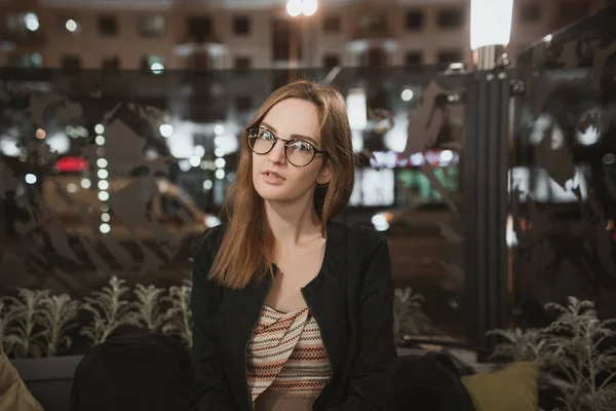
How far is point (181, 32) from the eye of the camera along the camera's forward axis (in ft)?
77.9

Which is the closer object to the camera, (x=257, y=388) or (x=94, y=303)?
(x=257, y=388)

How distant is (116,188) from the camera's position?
2971 millimetres

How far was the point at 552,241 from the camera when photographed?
269cm

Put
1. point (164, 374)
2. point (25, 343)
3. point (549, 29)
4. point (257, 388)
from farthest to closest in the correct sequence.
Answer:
point (549, 29), point (25, 343), point (164, 374), point (257, 388)

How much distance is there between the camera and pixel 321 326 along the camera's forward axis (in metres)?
1.54

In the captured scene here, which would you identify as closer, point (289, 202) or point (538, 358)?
point (289, 202)

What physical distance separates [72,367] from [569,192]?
8.15ft

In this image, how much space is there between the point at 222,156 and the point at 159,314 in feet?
3.18

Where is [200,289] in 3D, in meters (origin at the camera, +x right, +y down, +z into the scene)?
(-0.33, 0.26, 1.61)

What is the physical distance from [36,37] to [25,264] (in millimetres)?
23230

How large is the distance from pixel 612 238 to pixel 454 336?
1.04 m

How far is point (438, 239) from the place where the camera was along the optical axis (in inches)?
125

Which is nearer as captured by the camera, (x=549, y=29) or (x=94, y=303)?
(x=94, y=303)

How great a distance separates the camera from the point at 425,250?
3688 mm

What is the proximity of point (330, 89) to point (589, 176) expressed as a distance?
4.82ft

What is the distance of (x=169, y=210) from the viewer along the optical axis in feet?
11.0

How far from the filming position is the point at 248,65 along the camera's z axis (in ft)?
81.3

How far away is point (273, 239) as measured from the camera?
66.7 inches

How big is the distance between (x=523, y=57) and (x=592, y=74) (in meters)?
0.58

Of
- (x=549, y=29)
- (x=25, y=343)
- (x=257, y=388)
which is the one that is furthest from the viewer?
(x=549, y=29)

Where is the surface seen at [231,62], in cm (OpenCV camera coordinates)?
(-367, -688, 2498)

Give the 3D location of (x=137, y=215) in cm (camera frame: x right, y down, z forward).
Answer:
(-98, 6, 297)
